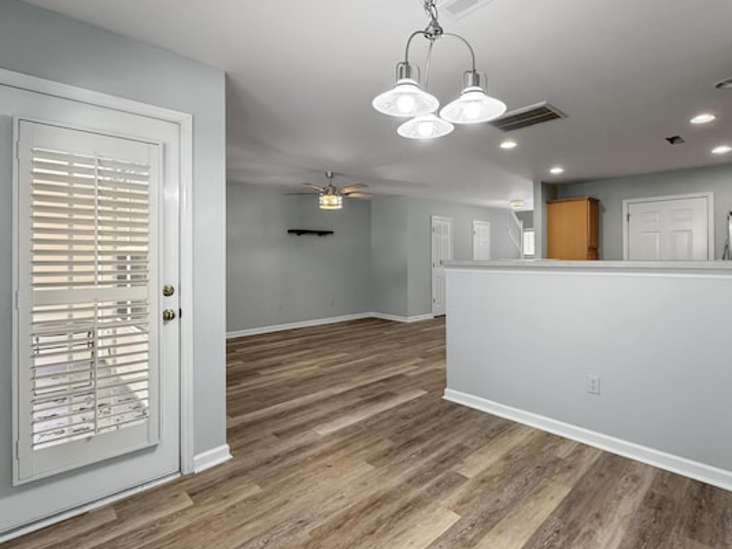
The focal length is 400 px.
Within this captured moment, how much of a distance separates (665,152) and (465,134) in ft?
8.17

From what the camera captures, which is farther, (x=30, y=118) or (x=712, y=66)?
(x=712, y=66)

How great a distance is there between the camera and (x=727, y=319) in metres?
2.16

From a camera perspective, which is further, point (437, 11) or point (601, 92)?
point (601, 92)

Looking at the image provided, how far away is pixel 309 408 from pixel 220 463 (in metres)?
0.96

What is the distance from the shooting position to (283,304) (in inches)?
279

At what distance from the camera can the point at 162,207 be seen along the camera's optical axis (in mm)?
2280

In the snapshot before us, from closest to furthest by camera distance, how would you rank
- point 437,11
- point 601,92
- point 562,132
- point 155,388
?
point 437,11 < point 155,388 < point 601,92 < point 562,132

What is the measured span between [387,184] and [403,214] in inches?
53.3

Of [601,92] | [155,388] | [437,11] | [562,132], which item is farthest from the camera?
[562,132]

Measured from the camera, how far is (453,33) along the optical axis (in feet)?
6.80

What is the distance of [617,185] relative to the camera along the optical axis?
585cm

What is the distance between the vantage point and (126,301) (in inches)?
86.2

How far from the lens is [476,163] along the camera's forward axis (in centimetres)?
499

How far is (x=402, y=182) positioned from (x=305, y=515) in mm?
5113

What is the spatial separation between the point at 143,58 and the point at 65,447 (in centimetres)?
208

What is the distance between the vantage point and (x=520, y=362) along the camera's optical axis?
3082 mm

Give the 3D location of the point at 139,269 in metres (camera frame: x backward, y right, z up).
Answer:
(-2.22, -1.24, 0.03)

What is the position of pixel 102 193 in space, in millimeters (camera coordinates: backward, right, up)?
(-2075, -1357, 421)

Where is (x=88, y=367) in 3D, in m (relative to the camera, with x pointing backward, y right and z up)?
(-2.08, -1.40, -0.47)

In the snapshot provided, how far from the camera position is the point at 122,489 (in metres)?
2.23

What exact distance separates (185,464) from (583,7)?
3.25 m
